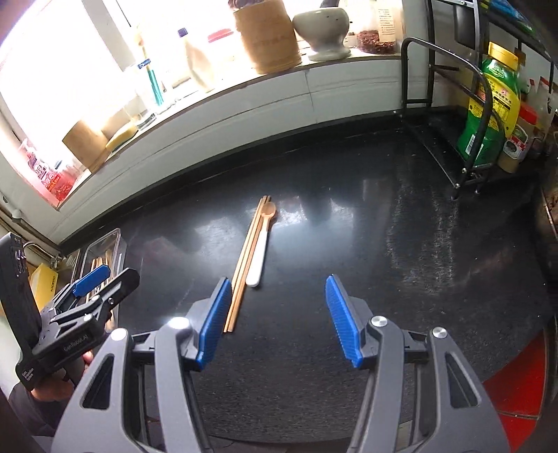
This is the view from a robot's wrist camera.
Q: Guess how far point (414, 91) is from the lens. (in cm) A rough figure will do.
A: Maybe 31 cm.
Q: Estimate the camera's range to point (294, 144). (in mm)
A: That's 424 mm.
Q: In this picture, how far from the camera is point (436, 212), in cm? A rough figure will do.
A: Maybe 28 cm.
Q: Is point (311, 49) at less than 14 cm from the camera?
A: No
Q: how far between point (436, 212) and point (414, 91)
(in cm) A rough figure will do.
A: Best guess: 26 cm.
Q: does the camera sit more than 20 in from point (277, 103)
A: No
